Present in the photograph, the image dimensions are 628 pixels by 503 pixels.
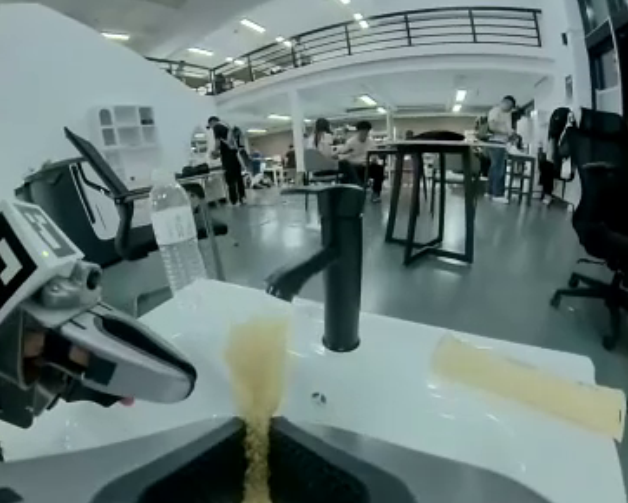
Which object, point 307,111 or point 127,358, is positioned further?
point 307,111

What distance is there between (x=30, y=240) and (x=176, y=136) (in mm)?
4812

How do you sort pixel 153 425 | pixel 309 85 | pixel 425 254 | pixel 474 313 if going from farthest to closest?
pixel 309 85 > pixel 425 254 > pixel 474 313 > pixel 153 425

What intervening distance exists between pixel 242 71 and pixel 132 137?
2.973 metres

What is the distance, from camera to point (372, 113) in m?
4.991

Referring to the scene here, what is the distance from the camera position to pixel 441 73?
4394 millimetres

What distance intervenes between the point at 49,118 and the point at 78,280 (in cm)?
349.5

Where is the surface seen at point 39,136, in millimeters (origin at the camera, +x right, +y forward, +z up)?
(-2777, 1758, 1374)

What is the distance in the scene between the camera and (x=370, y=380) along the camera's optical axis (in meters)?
0.250

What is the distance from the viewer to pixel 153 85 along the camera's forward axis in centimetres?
339.4

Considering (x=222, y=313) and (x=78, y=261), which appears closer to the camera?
(x=78, y=261)

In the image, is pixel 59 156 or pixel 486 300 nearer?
pixel 486 300

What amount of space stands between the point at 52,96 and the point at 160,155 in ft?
6.037

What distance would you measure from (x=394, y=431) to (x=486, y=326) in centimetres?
122.2

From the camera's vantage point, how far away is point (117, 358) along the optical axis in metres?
0.129

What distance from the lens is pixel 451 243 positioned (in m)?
2.014

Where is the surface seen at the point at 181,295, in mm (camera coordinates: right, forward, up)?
(-210, 375, -68)

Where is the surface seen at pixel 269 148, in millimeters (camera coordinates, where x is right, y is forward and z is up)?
(-813, 4997, 2042)

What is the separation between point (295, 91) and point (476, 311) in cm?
519.8

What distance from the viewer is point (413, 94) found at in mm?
4812

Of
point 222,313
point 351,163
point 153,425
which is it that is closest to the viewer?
point 153,425

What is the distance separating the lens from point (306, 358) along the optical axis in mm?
284

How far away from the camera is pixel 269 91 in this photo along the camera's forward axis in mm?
4961
